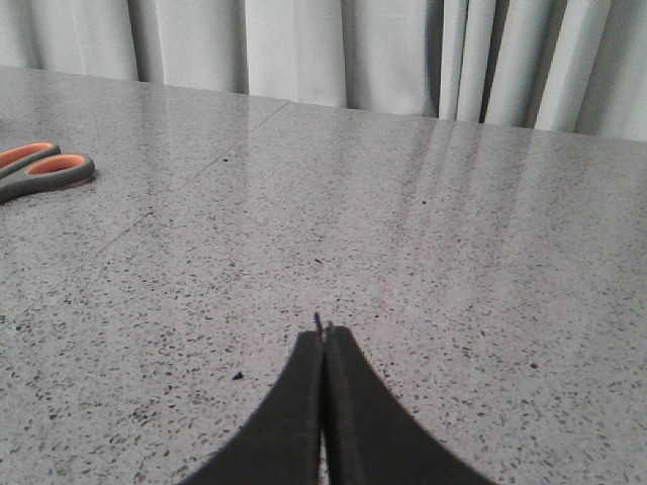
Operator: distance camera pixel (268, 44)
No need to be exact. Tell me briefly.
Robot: Looks like 61 cm.
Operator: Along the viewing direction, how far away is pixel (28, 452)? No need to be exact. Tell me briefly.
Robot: It's roughly 17 cm from the lens.
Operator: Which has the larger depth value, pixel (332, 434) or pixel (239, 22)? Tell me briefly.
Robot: Pixel (239, 22).
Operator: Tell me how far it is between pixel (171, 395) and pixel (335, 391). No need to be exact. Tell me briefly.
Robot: Approximately 13 cm.
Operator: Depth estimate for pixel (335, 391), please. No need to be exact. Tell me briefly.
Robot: Somewhere near 9 cm.
